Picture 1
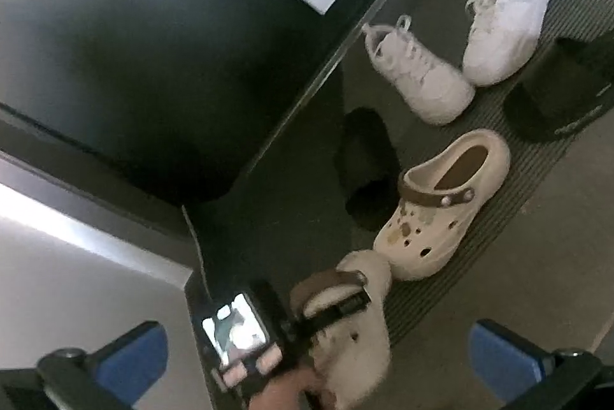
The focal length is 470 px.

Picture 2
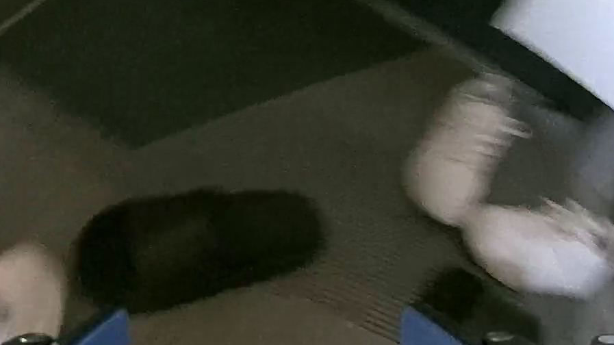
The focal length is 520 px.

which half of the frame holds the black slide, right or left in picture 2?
left
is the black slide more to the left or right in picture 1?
right
